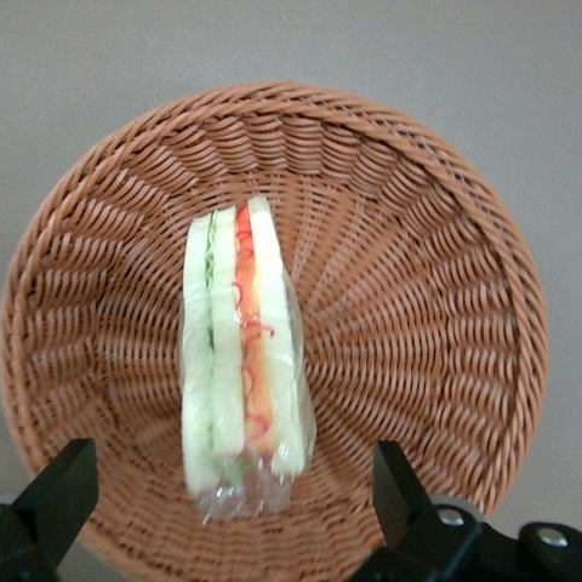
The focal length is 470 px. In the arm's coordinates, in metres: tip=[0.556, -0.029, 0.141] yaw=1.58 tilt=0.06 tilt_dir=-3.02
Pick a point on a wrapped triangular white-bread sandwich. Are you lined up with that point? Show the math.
Wrapped triangular white-bread sandwich: at (243, 352)
Where the gripper would land: (243, 422)
Gap right in the picture ≈ 0.000 m
Gap up in the picture ≈ 0.025 m
Picture right, in the arm's axes = (cos(yaw), sin(yaw)) = (cos(1.58), sin(1.58)) = (-0.009, 1.000)
Picture up, in the arm's axes = (-sin(yaw), cos(yaw)) = (-1.000, -0.009)
Move = gap right × picture right + gap up × picture up = 0.000 × (-0.009, 1.000) + 0.025 × (-1.000, -0.009) = (-0.025, 0.000) m
New position = tip + move = (0.556, -0.029) + (-0.025, 0.000) = (0.531, -0.029) m
Length of the move = √((-0.025)² + 0.000²) = 0.025 m
Lined up (within 0.02 m)? 0.025 ≥ 0.02, so no
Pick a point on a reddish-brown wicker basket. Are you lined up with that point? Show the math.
Reddish-brown wicker basket: at (428, 304)
Where the gripper would land: (243, 422)
Gap right in the picture ≈ 0.107 m
Gap up in the picture ≈ 0.033 m
Picture right, in the arm's axes = (cos(yaw), sin(yaw)) = (cos(1.58), sin(1.58)) = (-0.009, 1.000)
Picture up, in the arm's axes = (-sin(yaw), cos(yaw)) = (-1.000, -0.009)
Move = gap right × picture right + gap up × picture up = 0.107 × (-0.009, 1.000) + 0.033 × (-1.000, -0.009) = (-0.034, 0.107) m
New position = tip + move = (0.556, -0.029) + (-0.034, 0.107) = (0.522, 0.078) m
Length of the move = √((-0.034)² + 0.107²) = 0.112 m
Lined up (within 0.02 m)? 0.112 ≥ 0.02, so no
